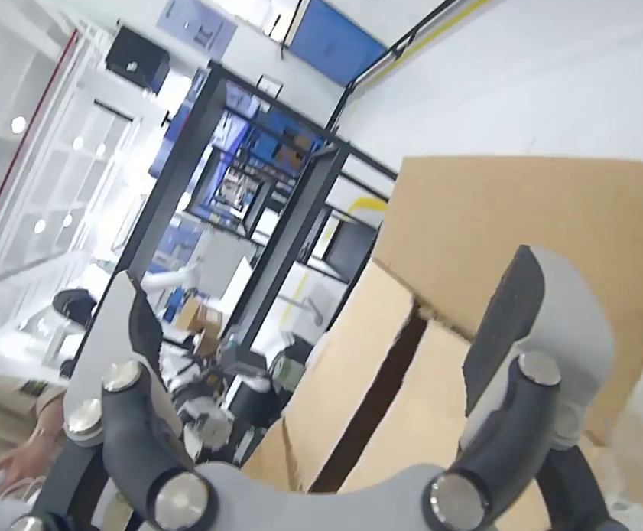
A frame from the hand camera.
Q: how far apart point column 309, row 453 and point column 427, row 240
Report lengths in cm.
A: Around 23.5 cm
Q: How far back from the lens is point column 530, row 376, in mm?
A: Around 72 mm
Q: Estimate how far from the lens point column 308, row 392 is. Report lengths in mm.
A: Around 439 mm
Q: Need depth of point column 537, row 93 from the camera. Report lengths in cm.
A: Around 147.3 cm
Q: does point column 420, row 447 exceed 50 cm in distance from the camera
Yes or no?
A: No
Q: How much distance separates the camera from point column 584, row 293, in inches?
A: Around 3.2 in
